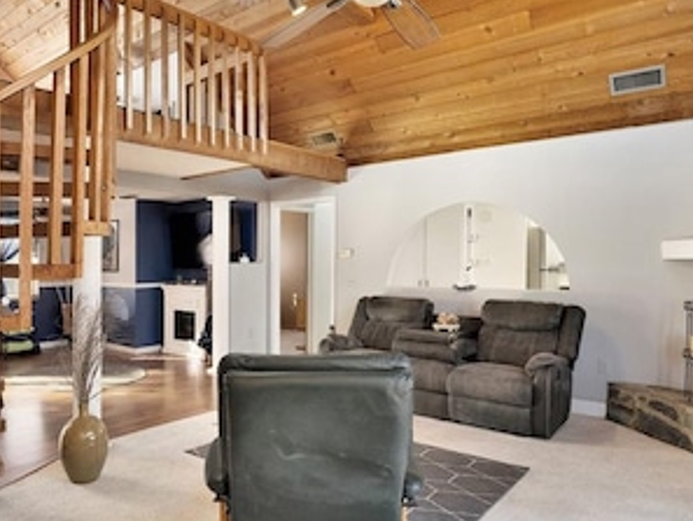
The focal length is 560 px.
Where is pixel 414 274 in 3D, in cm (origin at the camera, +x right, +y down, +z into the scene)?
(64, 17, 675)

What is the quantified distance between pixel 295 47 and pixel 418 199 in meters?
2.08

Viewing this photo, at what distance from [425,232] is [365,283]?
897 mm

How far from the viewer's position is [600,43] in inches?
188

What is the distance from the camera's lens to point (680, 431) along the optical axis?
15.5 feet

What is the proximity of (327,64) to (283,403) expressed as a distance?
14.0ft

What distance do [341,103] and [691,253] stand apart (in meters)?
3.16

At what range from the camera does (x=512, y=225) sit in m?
6.87

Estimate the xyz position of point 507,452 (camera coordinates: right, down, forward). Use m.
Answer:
(1.06, 1.38, 4.39)

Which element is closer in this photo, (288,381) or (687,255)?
(288,381)

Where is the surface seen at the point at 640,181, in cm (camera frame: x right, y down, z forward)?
(230, -65, 544)

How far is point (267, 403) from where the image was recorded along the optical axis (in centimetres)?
194

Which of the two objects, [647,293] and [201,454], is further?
[647,293]

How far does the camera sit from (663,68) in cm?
490

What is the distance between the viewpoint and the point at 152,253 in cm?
835

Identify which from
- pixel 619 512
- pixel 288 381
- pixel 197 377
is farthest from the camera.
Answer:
pixel 197 377

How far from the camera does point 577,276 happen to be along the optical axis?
5682mm

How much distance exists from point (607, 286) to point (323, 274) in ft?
11.9

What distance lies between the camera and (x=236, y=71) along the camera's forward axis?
493 cm

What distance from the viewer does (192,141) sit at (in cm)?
433

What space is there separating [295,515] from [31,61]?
22.0ft

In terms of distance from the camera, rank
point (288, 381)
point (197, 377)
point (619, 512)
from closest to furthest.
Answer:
1. point (288, 381)
2. point (619, 512)
3. point (197, 377)

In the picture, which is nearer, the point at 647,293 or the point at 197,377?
the point at 647,293
